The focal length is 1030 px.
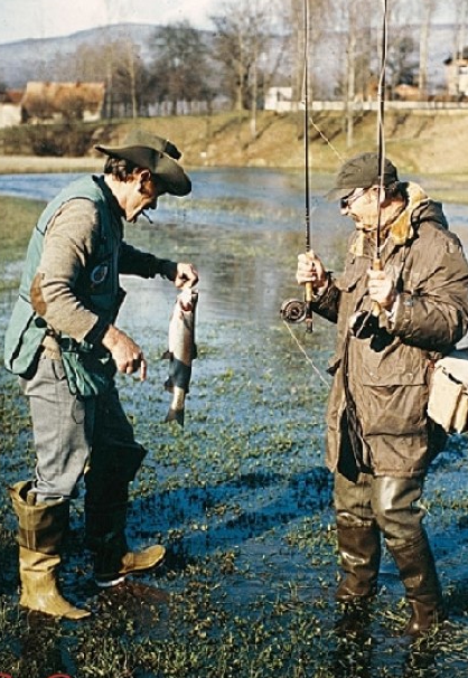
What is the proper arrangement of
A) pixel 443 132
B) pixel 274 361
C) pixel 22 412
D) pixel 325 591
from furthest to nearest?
pixel 443 132, pixel 274 361, pixel 22 412, pixel 325 591

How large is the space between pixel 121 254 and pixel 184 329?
0.57 meters

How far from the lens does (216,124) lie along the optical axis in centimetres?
7700

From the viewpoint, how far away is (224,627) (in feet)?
16.2

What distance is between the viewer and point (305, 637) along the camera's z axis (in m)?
4.86

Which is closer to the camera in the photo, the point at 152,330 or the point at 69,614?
the point at 69,614

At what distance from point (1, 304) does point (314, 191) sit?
25953 mm

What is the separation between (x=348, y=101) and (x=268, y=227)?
41761 mm

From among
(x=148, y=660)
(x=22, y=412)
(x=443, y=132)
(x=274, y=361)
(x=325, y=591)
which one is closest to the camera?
(x=148, y=660)

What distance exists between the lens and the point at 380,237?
463 centimetres

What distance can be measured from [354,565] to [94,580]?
1.38m

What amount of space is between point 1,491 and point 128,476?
1581 mm

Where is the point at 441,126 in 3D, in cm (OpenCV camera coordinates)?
(1326, -1354, 6592)

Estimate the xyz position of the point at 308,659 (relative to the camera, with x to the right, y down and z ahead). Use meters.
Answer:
(0.34, 1.45, 4.66)

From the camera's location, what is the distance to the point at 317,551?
597 cm

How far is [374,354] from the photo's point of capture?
4681 mm

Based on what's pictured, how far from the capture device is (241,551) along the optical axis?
5945mm

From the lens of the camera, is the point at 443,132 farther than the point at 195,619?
Yes

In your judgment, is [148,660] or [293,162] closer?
[148,660]

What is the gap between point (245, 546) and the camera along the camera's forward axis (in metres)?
6.02

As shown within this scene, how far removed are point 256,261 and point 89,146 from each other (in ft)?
195

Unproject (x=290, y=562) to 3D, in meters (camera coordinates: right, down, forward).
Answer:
(0.32, 1.26, 5.81)

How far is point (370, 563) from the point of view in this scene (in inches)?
204
